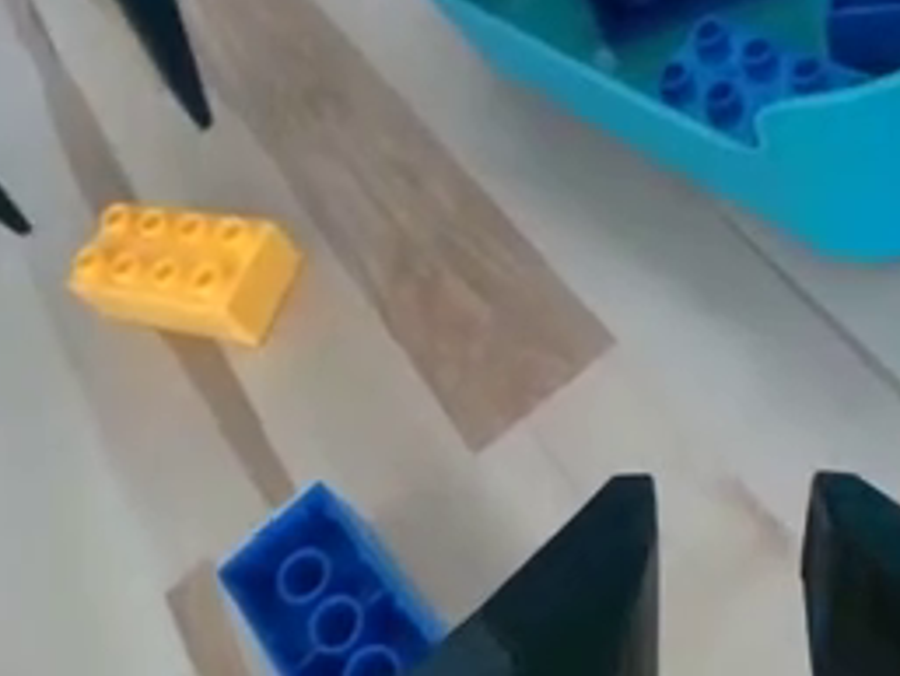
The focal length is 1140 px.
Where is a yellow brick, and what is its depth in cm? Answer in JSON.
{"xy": [176, 271], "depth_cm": 33.0}
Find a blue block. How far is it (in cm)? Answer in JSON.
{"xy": [348, 628], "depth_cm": 25.7}
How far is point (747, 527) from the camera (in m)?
0.26
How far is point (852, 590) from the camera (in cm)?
9.4
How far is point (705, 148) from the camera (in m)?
0.26
